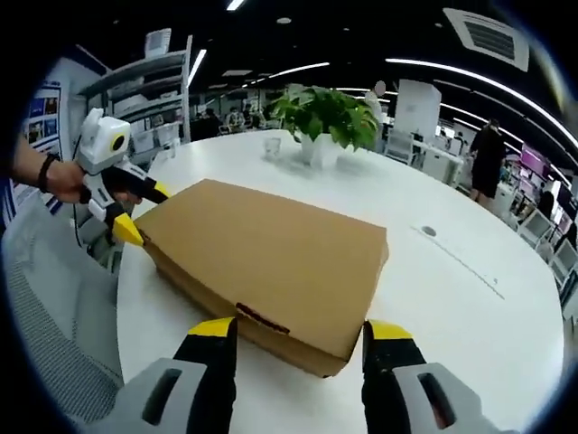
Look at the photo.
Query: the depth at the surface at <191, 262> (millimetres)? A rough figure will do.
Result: Maybe 148 millimeters.
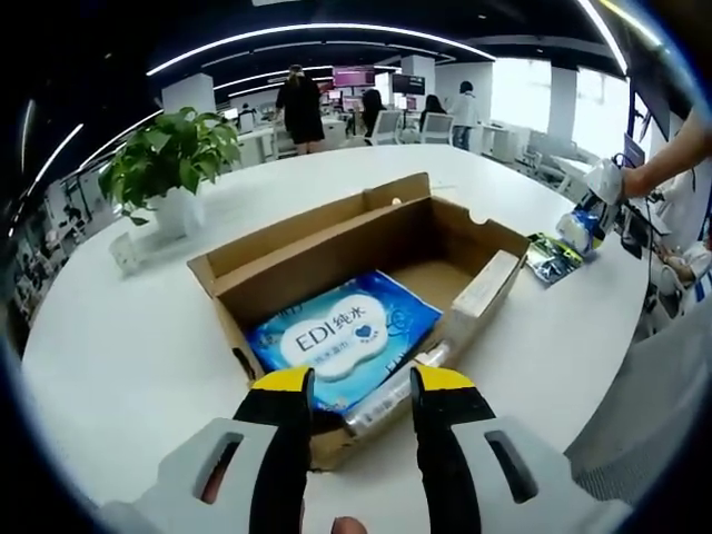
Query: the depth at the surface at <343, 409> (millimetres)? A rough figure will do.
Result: Maybe 162 millimeters.
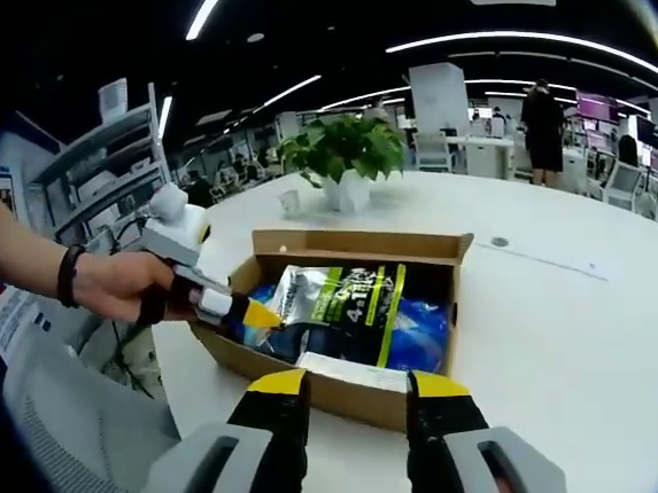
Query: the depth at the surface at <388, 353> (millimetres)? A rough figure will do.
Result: Maybe 193 millimeters.
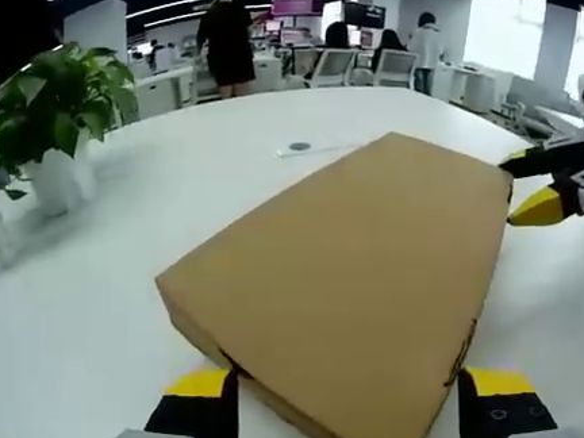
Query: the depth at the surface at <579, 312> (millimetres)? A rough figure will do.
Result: Maybe 175 millimeters.
